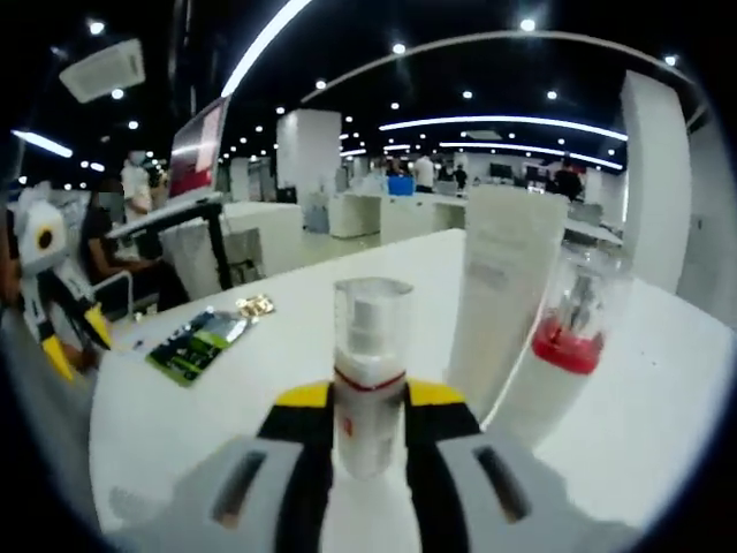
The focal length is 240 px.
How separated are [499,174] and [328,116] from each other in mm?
3677

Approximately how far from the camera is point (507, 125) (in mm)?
3908

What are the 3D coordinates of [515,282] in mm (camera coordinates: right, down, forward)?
(70, 4, 100)

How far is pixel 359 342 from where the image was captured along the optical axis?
0.091 metres

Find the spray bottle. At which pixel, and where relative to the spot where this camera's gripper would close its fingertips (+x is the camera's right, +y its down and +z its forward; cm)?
[371, 373], offset (-1.0, -1.6, -3.7)

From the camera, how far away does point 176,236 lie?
46.70 inches

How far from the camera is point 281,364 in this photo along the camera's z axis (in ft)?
0.798

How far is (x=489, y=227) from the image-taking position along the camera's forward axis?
0.356 ft

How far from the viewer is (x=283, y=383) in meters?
0.217

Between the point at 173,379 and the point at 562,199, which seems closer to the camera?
the point at 562,199

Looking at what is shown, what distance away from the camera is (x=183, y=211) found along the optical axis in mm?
349

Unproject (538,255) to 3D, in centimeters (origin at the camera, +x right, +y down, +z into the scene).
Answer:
(7.6, -0.9, 8.9)

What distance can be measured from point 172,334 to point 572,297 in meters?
0.434

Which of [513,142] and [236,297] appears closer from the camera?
[236,297]

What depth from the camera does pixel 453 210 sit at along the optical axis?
2664 millimetres

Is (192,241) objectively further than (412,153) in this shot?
No

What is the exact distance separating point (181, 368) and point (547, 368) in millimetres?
337

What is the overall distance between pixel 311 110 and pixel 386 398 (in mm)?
4880
